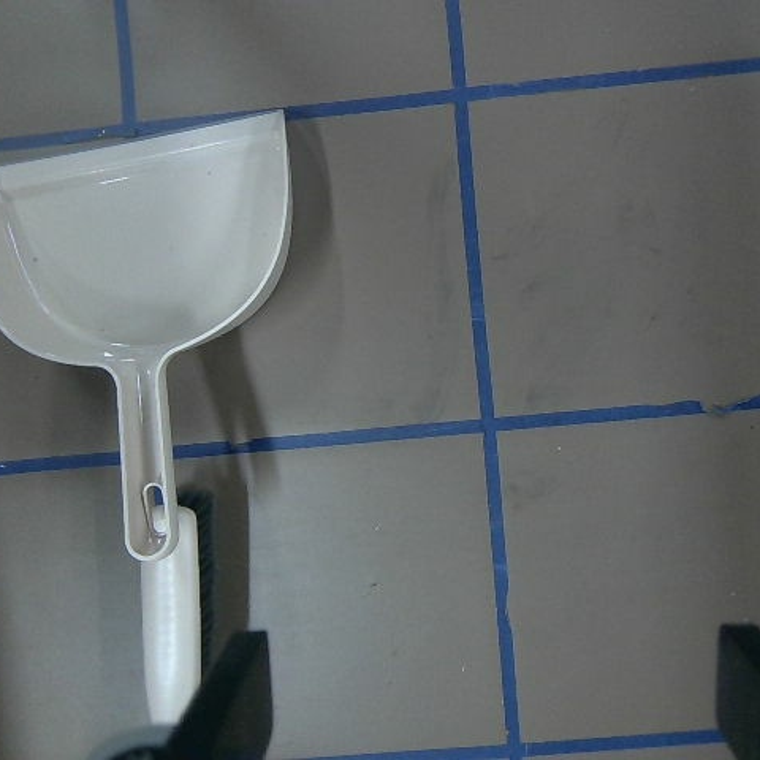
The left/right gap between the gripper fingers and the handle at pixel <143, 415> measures 20.2 centimeters to the left.
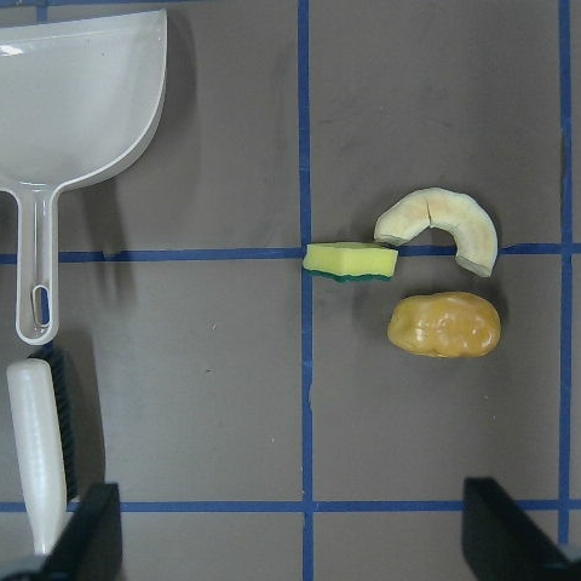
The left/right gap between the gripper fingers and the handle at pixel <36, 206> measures 18.6 centimeters to the left.
